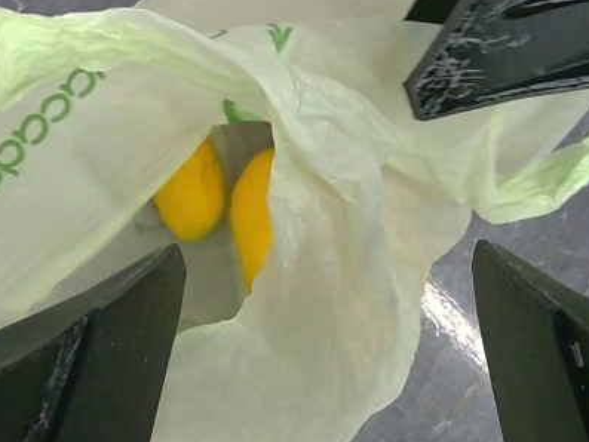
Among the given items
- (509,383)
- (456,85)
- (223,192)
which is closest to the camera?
(509,383)

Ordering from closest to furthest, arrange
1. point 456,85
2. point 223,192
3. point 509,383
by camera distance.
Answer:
point 509,383, point 456,85, point 223,192

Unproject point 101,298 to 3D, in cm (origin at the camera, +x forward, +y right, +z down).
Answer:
(10.9, -3.5, 1.4)

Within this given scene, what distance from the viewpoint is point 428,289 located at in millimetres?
418

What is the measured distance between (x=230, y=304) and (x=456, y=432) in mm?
181

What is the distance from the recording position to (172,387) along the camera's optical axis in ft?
0.622

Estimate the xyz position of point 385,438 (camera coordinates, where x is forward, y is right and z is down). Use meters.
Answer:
(0.406, 0.063, 0.149)

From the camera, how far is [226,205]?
15.97 inches

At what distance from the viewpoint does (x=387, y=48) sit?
0.201 meters

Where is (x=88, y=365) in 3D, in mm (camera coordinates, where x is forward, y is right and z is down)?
(97, -33, 23)

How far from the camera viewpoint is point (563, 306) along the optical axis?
10.2 centimetres

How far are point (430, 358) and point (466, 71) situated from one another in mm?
295

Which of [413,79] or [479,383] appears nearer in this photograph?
[413,79]

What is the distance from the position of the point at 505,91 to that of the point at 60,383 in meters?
0.130

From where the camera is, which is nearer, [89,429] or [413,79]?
[89,429]

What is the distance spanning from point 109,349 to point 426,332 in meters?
0.338

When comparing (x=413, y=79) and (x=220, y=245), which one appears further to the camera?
(x=220, y=245)

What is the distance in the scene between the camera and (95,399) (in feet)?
0.328

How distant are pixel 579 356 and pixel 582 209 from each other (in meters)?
0.381

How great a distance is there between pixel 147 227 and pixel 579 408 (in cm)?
35.6

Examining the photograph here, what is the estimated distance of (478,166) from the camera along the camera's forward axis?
193mm

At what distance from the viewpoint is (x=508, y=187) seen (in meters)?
0.200

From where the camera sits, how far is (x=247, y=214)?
14.68 inches
